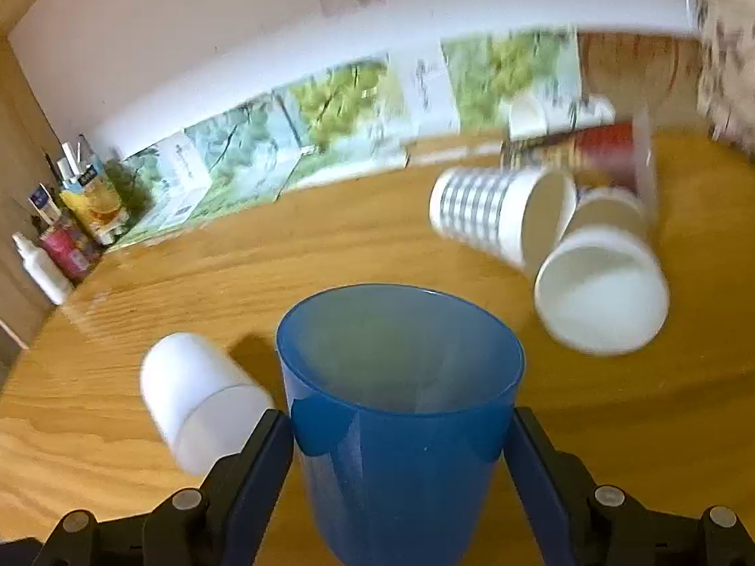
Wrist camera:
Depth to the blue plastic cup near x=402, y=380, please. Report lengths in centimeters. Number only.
9.6
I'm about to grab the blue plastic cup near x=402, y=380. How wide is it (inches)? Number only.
2.1
